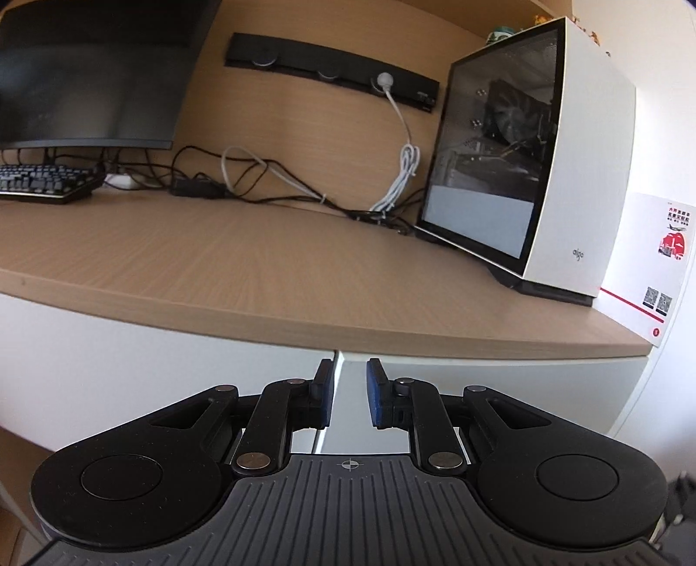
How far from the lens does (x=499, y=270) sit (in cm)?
42.8

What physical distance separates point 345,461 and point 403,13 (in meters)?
0.837

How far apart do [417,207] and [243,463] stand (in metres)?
0.693

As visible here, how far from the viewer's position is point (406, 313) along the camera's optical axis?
8.89 inches

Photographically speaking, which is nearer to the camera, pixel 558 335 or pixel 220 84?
pixel 558 335

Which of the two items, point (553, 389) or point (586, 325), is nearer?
point (553, 389)

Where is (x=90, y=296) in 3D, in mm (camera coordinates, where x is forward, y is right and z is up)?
(139, -149, -1)

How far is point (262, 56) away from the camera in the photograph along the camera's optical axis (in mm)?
516

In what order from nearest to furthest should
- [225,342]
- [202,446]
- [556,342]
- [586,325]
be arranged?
[202,446]
[225,342]
[556,342]
[586,325]

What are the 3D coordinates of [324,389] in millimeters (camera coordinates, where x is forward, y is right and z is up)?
(107, -12, -31)

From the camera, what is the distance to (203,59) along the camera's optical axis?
1.636 feet

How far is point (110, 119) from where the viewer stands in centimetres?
40.2

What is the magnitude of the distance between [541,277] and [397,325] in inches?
11.03

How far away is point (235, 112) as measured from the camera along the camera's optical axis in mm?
559

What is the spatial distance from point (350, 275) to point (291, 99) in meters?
0.495

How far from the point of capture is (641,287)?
0.356m

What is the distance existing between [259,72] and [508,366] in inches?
26.36

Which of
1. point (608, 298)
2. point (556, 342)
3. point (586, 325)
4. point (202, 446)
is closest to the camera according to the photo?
point (202, 446)

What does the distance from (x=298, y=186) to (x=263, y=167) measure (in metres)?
0.083

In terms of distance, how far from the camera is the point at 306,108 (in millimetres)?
591

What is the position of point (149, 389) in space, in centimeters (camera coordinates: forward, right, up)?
(17.4, -13.4, -6.0)

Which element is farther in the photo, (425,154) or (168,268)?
(425,154)

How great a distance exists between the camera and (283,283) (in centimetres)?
22.6
